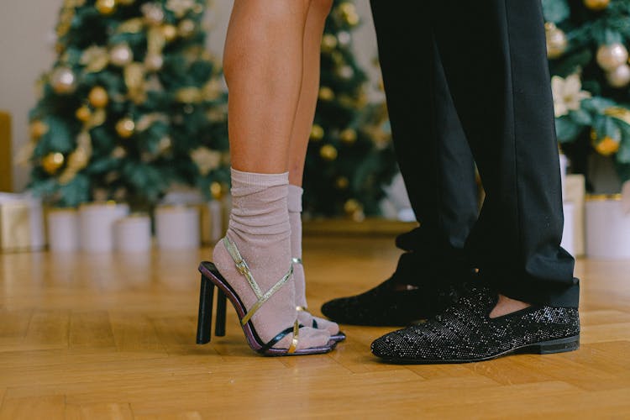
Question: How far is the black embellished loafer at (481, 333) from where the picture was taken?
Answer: 1.51 m

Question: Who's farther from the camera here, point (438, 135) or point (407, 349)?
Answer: Point (438, 135)

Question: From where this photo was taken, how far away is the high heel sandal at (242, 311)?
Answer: 1.56 m

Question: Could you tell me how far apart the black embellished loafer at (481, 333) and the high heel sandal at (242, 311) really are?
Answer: 0.34 m

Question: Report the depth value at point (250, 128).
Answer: 1.51 m

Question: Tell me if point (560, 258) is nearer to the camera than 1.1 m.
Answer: No

